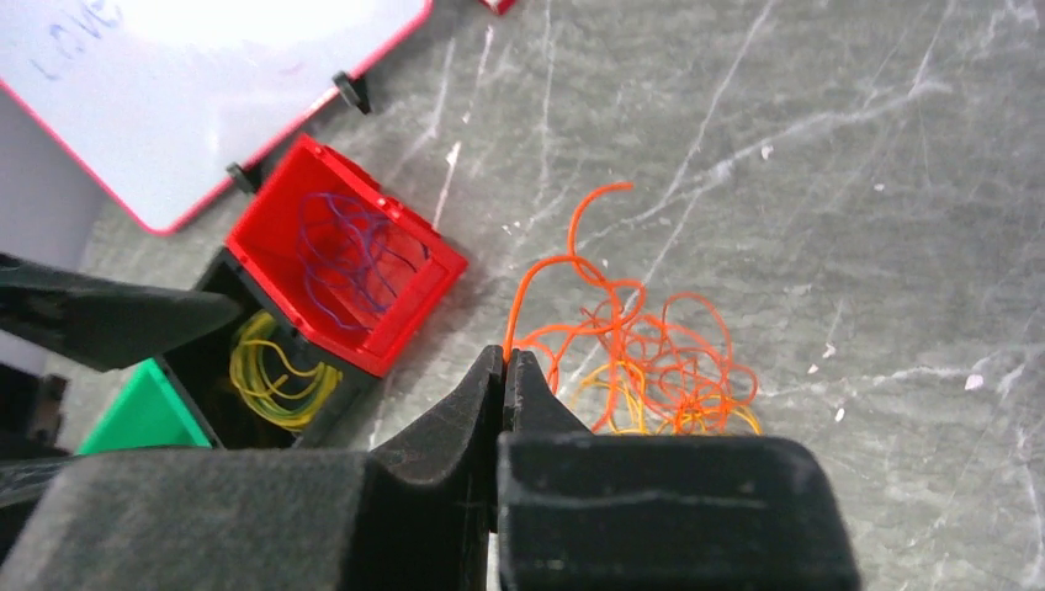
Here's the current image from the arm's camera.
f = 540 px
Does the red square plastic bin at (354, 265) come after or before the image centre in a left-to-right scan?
before
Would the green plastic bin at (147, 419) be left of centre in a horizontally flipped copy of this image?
no
